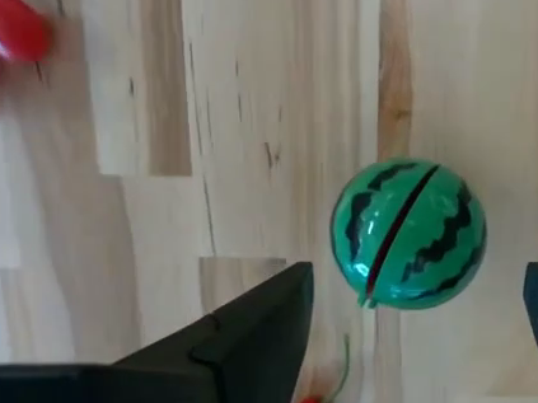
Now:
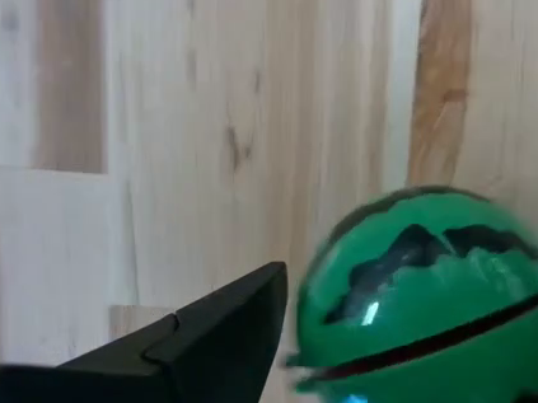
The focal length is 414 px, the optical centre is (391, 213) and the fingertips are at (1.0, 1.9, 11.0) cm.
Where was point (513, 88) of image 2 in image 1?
[440, 108]
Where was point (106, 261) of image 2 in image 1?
[195, 229]
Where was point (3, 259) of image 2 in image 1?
[134, 233]
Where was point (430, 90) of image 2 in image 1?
[388, 111]
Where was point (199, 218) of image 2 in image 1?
[250, 198]
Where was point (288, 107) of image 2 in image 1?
[300, 127]
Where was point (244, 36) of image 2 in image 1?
[270, 85]
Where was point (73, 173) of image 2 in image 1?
[173, 176]
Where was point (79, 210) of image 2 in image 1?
[177, 199]
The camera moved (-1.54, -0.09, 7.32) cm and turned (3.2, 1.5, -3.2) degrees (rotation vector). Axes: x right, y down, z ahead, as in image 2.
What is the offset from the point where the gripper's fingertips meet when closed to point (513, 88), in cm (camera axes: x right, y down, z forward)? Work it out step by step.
Match in image 1: (440, 108)
Lens distortion: small
With the camera's turn undone = (440, 108) rotated by (-3.2, -1.5, 3.2) degrees = (434, 135)
Parallax in x = 434 - 513 = -79 px
Pixels from centre = 434 - 391 = 43 px
Depth = (focal length × move right - pixels from centre × move ahead) / parallax = (414 × (-1.54) - 43 × 7.32) / (-79) = (-637.56 - 314.76) / (-79) = -952.32 / (-79) = 12.1 cm
Right of the camera = (x - centre x) × depth / focal length = (513 - 391) × 12.1 / 414 = 3.6 cm
Down from the camera = (y - centre y) × depth / focal length = (88 - 213) × 12.1 / 414 = -3.7 cm
Offset = (right, down, depth) - fingertips = (3.6, -3.7, 12.1) - (1.0, 1.9, 11.0) = (2.6, -5.6, 1.1) cm
Is that point where the fingertips would close? no
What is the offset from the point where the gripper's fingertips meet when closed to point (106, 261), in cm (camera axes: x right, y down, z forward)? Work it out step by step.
Match in image 1: (195, 229)
Lens distortion: small
With the camera's turn undone = (195, 229) rotated by (-3.2, -1.5, 3.2) degrees = (180, 241)
Parallax in x = 180 - 106 = 74 px
Pixels from centre = 180 - 391 = -211 px
Depth = (focal length × move right - pixels from centre × move ahead) / parallax = (414 × (-1.54) - (-211) × 7.32) / 74 = (-637.56 - (-1544.52)) / 74 = 906.96 / 74 = 12.3 cm
Right of the camera = (x - centre x) × depth / focal length = (106 - 391) × 12.3 / 414 = -8.5 cm
Down from the camera = (y - centre y) × depth / focal length = (261 - 213) × 12.3 / 414 = 1.4 cm
Offset = (right, down, depth) - fingertips = (-8.5, 1.4, 12.3) - (1.0, 1.9, 11.0) = (-9.5, -0.5, 1.3) cm
Is that point where the fingertips would close? no
